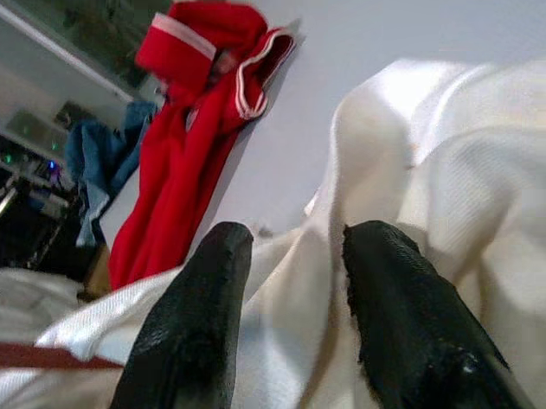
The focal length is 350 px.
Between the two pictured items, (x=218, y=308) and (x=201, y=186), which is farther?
(x=201, y=186)

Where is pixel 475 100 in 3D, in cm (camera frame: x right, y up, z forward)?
(6.9, 3.5, 11.7)

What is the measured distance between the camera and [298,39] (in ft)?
1.098

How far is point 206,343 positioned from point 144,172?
313 mm

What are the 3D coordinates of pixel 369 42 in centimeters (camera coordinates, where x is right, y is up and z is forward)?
(6.3, 10.6, 22.5)

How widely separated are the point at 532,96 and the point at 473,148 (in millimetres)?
27

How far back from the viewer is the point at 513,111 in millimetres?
106

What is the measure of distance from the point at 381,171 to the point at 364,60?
11.7 cm

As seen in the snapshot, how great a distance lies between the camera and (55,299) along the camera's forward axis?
3.734 feet

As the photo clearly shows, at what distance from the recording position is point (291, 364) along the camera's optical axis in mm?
97

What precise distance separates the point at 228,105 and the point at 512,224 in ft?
0.834

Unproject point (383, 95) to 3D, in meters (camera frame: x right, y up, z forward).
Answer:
(0.046, 0.046, 0.144)

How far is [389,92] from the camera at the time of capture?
144mm

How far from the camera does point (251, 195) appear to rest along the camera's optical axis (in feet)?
0.806

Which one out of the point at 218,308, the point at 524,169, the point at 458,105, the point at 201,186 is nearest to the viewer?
the point at 218,308

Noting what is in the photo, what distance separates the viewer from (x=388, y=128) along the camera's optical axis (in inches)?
5.56

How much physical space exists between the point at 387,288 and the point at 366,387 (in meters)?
0.035

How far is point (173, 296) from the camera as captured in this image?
6.9 cm

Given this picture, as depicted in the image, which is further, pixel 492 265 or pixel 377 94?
pixel 377 94

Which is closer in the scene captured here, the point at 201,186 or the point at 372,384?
the point at 372,384

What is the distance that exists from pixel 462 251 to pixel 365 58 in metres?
0.165

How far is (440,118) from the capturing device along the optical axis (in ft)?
0.414

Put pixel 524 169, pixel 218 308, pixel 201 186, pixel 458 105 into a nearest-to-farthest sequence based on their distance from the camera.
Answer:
pixel 218 308 → pixel 524 169 → pixel 458 105 → pixel 201 186
